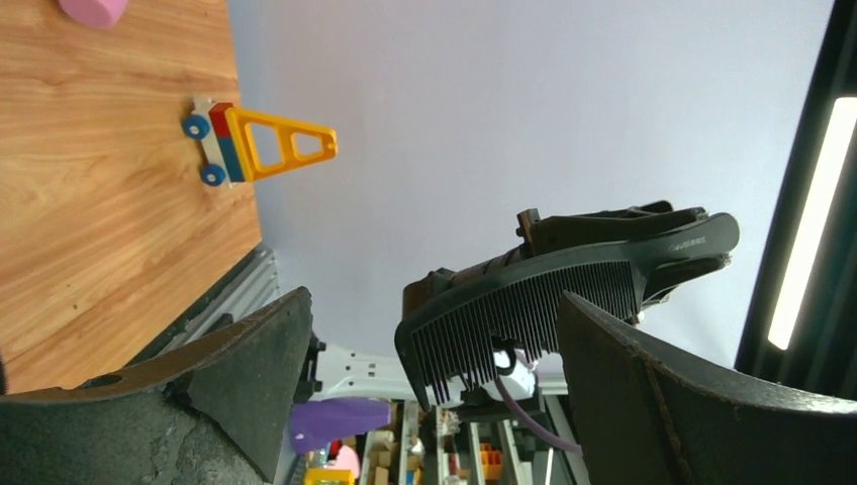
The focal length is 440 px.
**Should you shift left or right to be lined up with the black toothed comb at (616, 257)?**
right

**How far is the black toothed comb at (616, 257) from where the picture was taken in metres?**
0.187 metres

